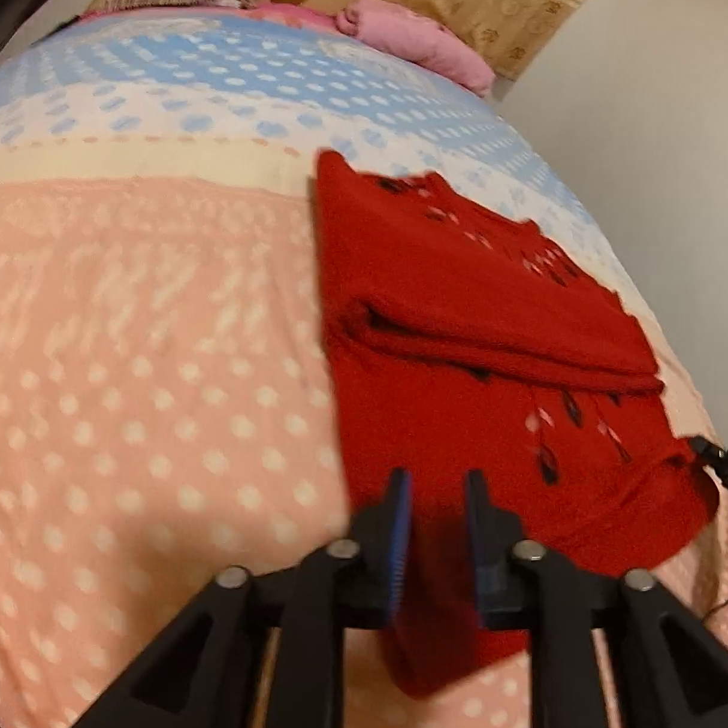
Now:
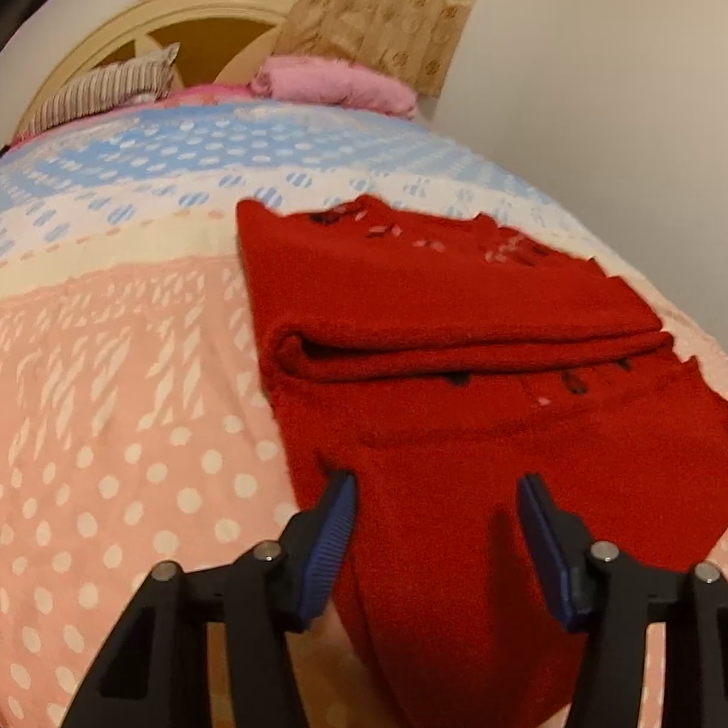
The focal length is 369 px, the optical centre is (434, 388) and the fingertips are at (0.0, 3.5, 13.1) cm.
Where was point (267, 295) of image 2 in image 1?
[341, 255]
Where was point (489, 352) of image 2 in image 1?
[513, 359]
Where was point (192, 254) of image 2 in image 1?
[263, 186]
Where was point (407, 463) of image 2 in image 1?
[432, 439]
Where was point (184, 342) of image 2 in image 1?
[250, 276]
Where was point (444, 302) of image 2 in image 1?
[488, 303]
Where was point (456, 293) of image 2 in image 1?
[499, 297]
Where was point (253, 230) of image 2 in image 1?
[333, 183]
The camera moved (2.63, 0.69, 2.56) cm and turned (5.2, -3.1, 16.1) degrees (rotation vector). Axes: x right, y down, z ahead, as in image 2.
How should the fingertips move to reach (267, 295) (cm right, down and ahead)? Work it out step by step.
Match in image 1: (341, 255)
Lens distortion: too large to triangulate
Depth ≈ 16.0 cm
Right of the camera ≈ -8.0 cm
Down from the camera ≈ -4.5 cm
Offset = (right, down, depth) - fingertips = (-8.0, -4.5, 16.0) - (0.0, 3.5, 13.1) = (-8.0, -8.0, 2.9) cm
Between the fingers? no
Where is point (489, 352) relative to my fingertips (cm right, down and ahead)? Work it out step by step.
Match in image 1: (513, 359)
Lens distortion: small
With the camera's turn undone = (513, 359) rotated by (-5.2, 3.1, -16.1) degrees = (527, 368)
Disparity in x = 527 - 489 = 38 px
Pixels from centre = 527 - 434 = 93 px
Depth = (focal length · move right - pixels from centre · move ahead) / disparity = (369 · 2.63 - 93 · 2.56) / 38 = (970.47 - 238.08) / 38 = 732.39 / 38 = 19.3 cm
Right of the camera = (x - centre x) · depth / focal length = (489 - 434) · 19.3 / 369 = 2.9 cm
Down from the camera = (y - centre y) · depth / focal length = (352 - 388) · 19.3 / 369 = -1.9 cm
Offset = (right, down, depth) - fingertips = (2.9, -1.9, 19.3) - (0.0, 3.5, 13.1) = (2.9, -5.4, 6.2) cm
Between the fingers? no
